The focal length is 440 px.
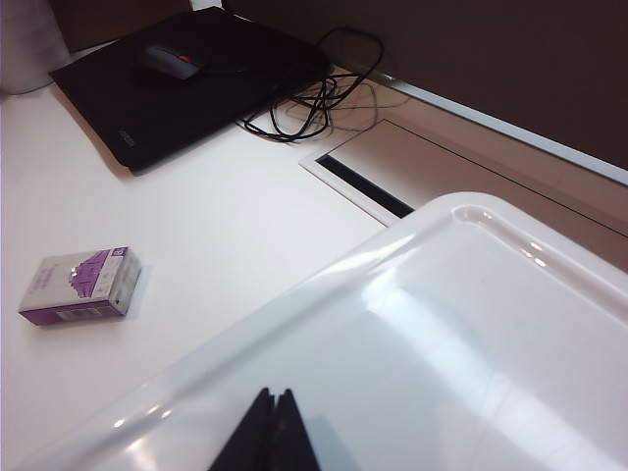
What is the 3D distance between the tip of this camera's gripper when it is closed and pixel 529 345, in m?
0.219

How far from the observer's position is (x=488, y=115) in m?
0.441

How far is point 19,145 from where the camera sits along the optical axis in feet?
1.921

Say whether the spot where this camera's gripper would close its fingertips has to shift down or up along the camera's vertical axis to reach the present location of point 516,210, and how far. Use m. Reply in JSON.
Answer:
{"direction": "up", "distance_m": 0.055}

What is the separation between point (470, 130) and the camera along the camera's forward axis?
437 mm

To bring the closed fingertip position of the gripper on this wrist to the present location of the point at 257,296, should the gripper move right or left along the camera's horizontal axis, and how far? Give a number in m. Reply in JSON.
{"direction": "left", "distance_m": 0.038}

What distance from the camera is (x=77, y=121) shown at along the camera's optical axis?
604 millimetres

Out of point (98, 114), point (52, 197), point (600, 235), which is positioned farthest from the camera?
point (98, 114)

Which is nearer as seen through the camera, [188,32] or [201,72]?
[201,72]

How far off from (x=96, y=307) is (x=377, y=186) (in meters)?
0.249

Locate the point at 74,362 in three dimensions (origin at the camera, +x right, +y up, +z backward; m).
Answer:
(-0.179, -0.094, -0.327)

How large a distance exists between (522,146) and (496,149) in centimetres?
2.3

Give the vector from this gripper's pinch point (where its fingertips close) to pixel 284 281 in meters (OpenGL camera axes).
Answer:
(-0.019, 0.001, -0.250)

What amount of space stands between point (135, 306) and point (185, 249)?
0.208ft

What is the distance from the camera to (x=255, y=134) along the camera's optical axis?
50.3 cm

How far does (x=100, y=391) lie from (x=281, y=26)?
52.3cm

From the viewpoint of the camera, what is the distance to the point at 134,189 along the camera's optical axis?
0.468 meters

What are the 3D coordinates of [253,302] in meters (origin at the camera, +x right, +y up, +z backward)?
(-0.050, -0.052, -0.336)

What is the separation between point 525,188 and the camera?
36.8 cm

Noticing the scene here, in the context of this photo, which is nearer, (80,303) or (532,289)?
(532,289)

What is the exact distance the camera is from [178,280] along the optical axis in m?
0.367

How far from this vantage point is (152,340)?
32.8 cm

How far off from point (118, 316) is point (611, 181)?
40.4 cm

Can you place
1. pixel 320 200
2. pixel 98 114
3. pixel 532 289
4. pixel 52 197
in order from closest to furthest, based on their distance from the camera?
pixel 532 289 → pixel 320 200 → pixel 52 197 → pixel 98 114

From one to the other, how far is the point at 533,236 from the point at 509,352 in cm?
9.6

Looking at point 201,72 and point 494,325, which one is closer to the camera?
point 494,325

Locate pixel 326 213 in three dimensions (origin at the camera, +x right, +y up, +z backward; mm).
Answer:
(6, 18, -391)
